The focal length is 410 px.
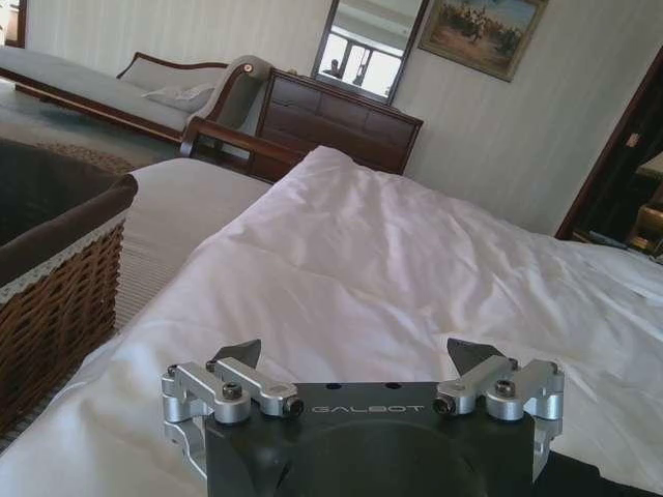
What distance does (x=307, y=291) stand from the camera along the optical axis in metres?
0.436

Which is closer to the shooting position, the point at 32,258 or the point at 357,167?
the point at 32,258

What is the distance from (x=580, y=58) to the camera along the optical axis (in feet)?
10.365

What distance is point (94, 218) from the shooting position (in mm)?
409

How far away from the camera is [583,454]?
35.6cm

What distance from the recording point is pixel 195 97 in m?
2.763

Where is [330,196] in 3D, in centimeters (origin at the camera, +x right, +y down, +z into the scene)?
(-0.5, -13.1, 92.6)

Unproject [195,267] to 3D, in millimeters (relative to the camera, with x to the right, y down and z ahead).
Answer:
(-136, 13, 402)

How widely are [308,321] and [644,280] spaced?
4.194 ft

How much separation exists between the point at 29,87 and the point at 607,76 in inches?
167.44

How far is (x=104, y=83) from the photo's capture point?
2.775m

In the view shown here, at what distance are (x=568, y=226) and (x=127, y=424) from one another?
3890 millimetres

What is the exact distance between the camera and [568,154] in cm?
340.4

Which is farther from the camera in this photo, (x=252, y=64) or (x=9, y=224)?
(x=252, y=64)

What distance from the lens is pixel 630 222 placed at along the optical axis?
318.8 cm

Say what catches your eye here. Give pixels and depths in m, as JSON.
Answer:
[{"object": "basket", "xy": [52, 281], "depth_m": 0.368}]

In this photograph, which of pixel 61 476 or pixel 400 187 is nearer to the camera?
pixel 61 476

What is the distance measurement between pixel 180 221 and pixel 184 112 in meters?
2.106
